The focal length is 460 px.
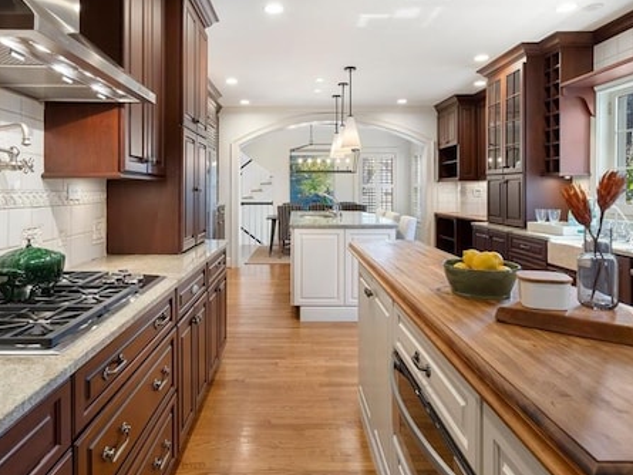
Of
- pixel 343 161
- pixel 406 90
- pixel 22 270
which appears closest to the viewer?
pixel 22 270

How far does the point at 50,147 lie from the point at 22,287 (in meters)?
0.93

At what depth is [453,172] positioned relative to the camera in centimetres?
776

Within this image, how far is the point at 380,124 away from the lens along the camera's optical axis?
778cm

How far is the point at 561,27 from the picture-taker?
13.6ft

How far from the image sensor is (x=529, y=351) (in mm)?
965

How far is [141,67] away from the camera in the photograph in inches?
92.1

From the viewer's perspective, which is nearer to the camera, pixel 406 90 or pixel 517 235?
pixel 517 235

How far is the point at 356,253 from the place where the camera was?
2582mm

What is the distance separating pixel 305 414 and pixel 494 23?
3.52m

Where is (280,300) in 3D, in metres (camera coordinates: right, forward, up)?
(-0.43, 5.49, -0.75)

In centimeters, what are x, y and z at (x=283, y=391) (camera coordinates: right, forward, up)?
(-22, 303, -100)

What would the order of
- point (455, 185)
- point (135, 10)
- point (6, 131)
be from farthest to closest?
1. point (455, 185)
2. point (135, 10)
3. point (6, 131)

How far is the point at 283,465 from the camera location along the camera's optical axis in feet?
7.31

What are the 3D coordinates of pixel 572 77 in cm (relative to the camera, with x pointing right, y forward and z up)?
(237, 432, 149)

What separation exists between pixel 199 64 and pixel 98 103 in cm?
126

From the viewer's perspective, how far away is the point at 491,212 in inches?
219

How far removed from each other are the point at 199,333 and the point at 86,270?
686 millimetres

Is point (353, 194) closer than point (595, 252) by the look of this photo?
No

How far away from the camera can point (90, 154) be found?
2.16m

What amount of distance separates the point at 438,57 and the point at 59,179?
13.5 feet

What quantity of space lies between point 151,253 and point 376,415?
1578 mm

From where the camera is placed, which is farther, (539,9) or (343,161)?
(343,161)
